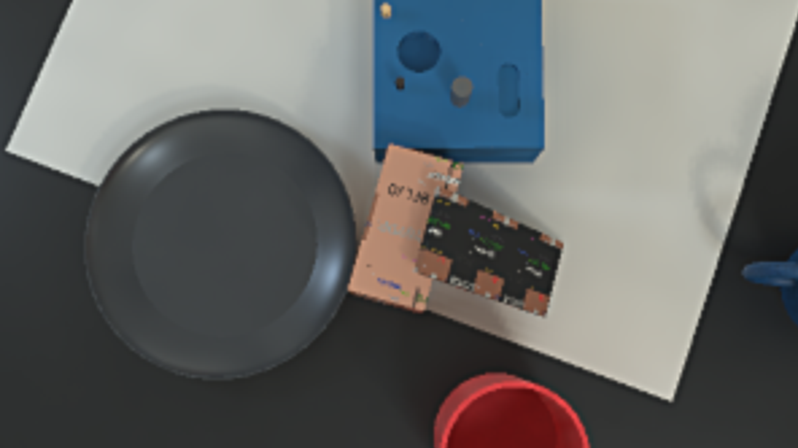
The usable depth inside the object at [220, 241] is 1.6 centimetres.
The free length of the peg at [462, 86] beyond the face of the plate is 2.7 centimetres.
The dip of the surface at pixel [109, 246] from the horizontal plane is 27°.
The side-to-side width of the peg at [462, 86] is 1.3 centimetres.
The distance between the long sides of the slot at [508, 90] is 1.4 centimetres.
